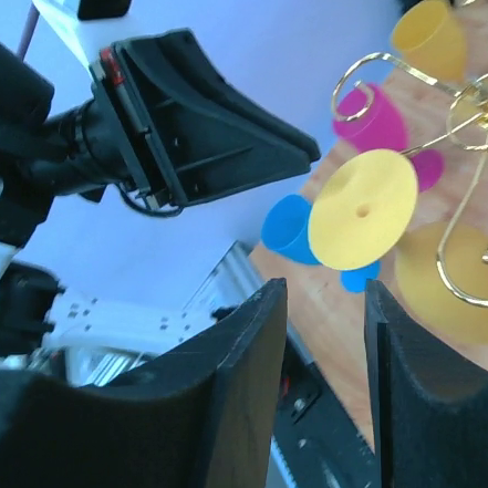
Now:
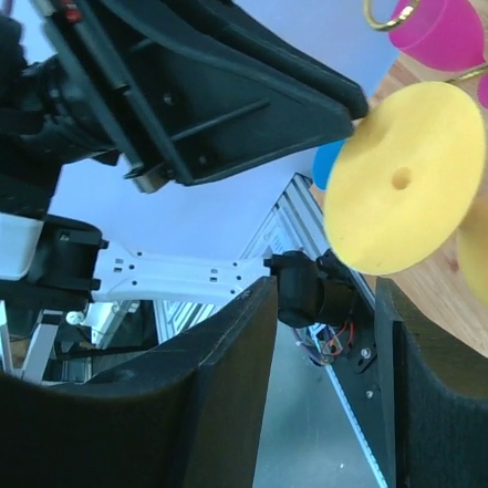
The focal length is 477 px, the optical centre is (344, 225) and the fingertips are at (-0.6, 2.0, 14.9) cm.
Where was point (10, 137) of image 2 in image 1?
[22, 168]
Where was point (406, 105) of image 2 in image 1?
[364, 163]
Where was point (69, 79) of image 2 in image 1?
[99, 124]
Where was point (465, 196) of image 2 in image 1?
[403, 220]
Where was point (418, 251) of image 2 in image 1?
[374, 253]
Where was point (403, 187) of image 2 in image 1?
[363, 216]
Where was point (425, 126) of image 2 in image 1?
[377, 177]
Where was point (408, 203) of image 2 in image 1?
[367, 225]
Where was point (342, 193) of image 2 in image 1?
[321, 218]
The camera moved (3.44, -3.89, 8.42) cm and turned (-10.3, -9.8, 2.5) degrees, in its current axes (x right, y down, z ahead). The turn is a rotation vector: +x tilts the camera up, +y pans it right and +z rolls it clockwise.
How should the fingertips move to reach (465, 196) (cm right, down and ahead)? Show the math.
Same point in image 1: (403, 220)
Lens distortion: small
Corrected for the turn = (403, 220) rotated by (10.3, 9.8, -2.5) degrees = (488, 127)
Parallax in y = 127 - 196 = -69 px
Pixels from centre = 127 - 225 = -98 px
Depth = (focal length * move down - pixels from centre * move ahead) / parallax = (477 * (-3.89) - (-98) * 8.42) / (-69) = (-1855.53 - (-825.16)) / (-69) = -1030.37 / (-69) = 14.9 cm
Right of the camera = (x - centre x) * depth / focal length = (465 - 344) * 14.9 / 477 = 3.8 cm
Down from the camera = (y - centre y) * depth / focal length = (196 - 225) * 14.9 / 477 = -0.9 cm
From the fingertips = (right, down, depth) - fingertips = (3.8, -0.9, 14.9) - (-0.6, 2.0, 14.9) = (4.4, -2.9, 0.0) cm
Is that point where the fingertips would close? no
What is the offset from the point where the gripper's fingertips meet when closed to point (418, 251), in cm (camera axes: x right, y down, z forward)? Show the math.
Same point in image 1: (374, 253)
Lens distortion: small
Corrected for the turn = (374, 253) rotated by (10.3, 9.8, -2.5) degrees = (458, 163)
Parallax in y = 163 - 251 = -88 px
Pixels from centre = 163 - 225 = -62 px
Depth = (focal length * move down - pixels from centre * move ahead) / parallax = (477 * (-3.89) - (-62) * 8.42) / (-88) = (-1855.53 - (-522.04)) / (-88) = -1333.49 / (-88) = 15.2 cm
Right of the camera = (x - centre x) * depth / focal length = (418 - 344) * 15.2 / 477 = 2.4 cm
Down from the camera = (y - centre y) * depth / focal length = (251 - 225) * 15.2 / 477 = 0.8 cm
From the fingertips = (right, down, depth) - fingertips = (2.4, 0.8, 15.2) - (-0.6, 2.0, 14.9) = (3.0, -1.2, 0.3) cm
Is that point where the fingertips would close? maybe
